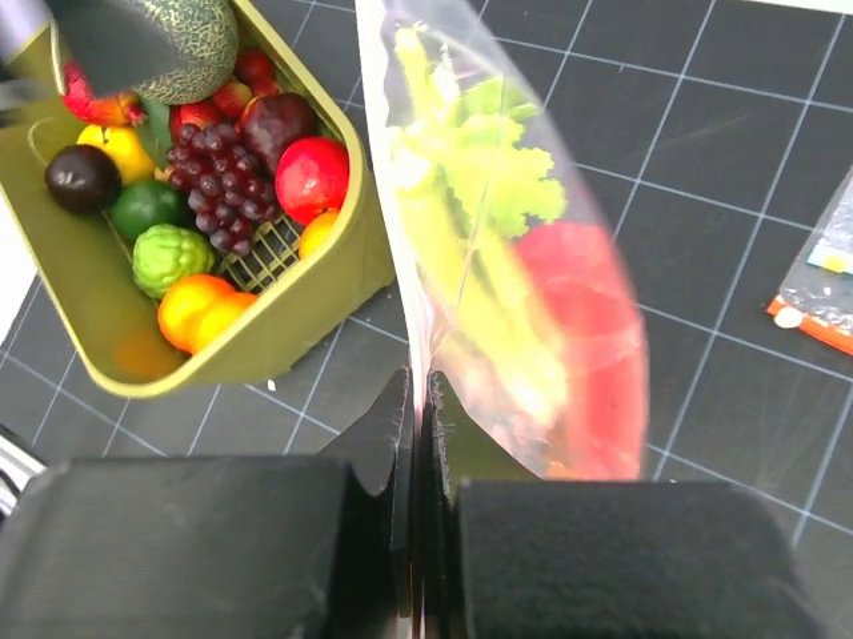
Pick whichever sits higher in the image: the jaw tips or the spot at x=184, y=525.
the jaw tips

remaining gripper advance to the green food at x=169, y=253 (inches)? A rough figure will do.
11

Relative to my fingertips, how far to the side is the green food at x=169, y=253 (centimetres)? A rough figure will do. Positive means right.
-24

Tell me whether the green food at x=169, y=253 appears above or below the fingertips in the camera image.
above

